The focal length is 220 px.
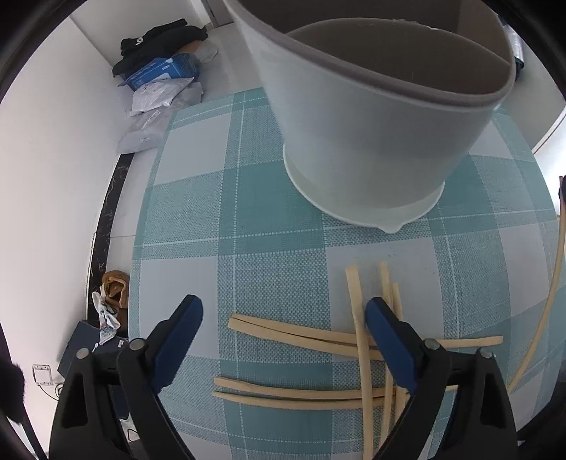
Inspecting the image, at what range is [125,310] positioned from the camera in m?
0.54

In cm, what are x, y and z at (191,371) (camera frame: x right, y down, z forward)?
(-6.4, 9.1, 12.4)

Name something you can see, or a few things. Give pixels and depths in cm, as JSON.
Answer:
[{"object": "grey divided utensil holder", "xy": [368, 117], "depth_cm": 4.9}, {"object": "teal checked tablecloth", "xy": [269, 198], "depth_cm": 15.0}]

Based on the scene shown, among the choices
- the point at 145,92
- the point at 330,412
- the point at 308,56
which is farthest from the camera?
the point at 145,92

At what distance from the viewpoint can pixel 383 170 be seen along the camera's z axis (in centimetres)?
7.3

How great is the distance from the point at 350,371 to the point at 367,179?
0.347ft

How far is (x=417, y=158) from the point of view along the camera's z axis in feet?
0.20

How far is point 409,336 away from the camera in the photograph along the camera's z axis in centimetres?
7.0

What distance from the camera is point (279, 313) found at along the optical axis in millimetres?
127

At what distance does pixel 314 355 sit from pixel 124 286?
2.222ft

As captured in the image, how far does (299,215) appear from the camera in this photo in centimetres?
14.3

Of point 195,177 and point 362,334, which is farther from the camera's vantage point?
point 195,177

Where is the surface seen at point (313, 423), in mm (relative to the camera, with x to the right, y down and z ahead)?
(19, 114, 101)

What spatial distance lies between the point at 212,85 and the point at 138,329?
3.863ft

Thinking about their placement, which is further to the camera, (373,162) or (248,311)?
(248,311)

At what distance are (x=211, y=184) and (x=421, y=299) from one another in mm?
171

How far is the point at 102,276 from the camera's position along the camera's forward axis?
67.4cm

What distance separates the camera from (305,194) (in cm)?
12.7
